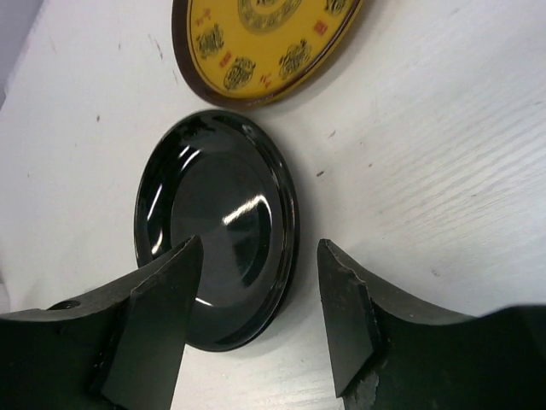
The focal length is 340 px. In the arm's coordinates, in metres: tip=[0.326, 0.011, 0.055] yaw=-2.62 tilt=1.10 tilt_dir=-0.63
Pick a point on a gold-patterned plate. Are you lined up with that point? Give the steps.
Gold-patterned plate: pixel (264, 43)
Spot straight below the gripper: (292, 245)
Offset right in the image ≈ -0.027 m
Offset up in the image ≈ 0.120 m
Image right, in the arm's axes = (cos(yaw), sin(yaw)) = (cos(-2.62), sin(-2.62)) = (-0.867, -0.498)
Image up, in the arm's axes = (-sin(yaw), cos(yaw)) = (0.498, -0.867)
Move = offset right · image right + offset up · image up = -0.027 · (-0.867, -0.498) + 0.120 · (0.498, -0.867) = (0.083, -0.091) m
Goal = tip + move = (0.326, 0.011) + (0.083, -0.091) = (0.409, -0.080) m
Length of the move = √(0.083² + (-0.091)²) = 0.123 m
Lined up (within 0.02 m)? 0.123 ≥ 0.02, so no
